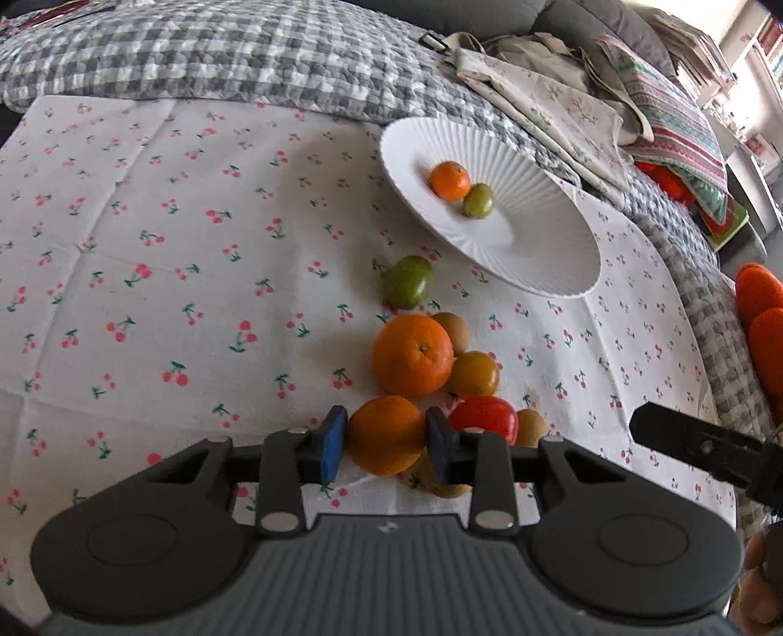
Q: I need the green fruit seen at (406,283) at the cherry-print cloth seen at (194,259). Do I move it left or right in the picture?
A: left
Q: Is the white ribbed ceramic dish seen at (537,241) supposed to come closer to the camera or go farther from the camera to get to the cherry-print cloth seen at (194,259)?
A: closer
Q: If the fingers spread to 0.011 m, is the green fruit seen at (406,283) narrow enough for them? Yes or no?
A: no
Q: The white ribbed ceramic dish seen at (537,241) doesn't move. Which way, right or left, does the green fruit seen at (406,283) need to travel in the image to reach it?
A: right
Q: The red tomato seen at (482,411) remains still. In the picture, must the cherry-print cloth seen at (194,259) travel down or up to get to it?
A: down
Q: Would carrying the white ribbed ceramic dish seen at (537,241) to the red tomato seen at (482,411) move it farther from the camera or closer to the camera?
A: closer
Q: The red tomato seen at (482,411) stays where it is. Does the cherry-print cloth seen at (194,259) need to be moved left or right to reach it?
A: right
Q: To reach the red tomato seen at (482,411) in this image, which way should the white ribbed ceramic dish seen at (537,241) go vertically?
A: down
